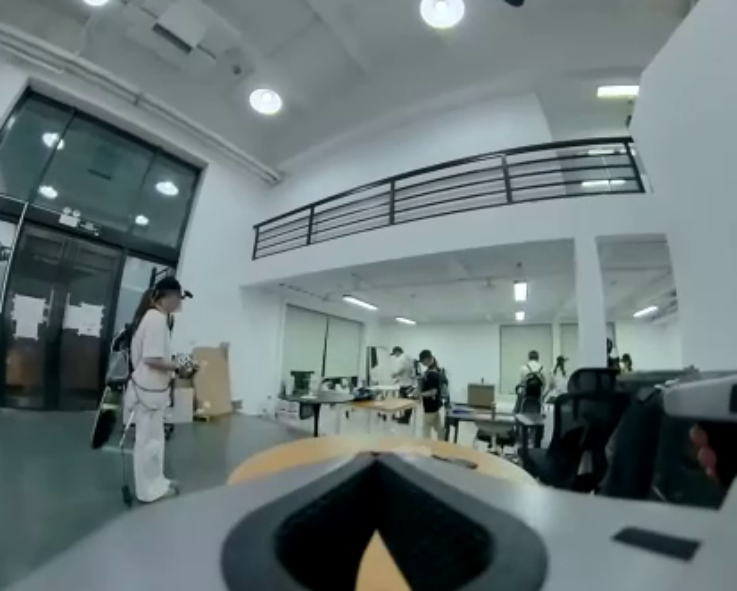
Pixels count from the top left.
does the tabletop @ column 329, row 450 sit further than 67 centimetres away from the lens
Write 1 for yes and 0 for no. 1
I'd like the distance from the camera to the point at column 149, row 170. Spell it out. three hundred fifty-one centimetres
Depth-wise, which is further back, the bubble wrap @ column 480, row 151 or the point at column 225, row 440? bubble wrap not visible
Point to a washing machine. not in the image
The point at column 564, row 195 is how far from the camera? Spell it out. two hundred forty-five centimetres
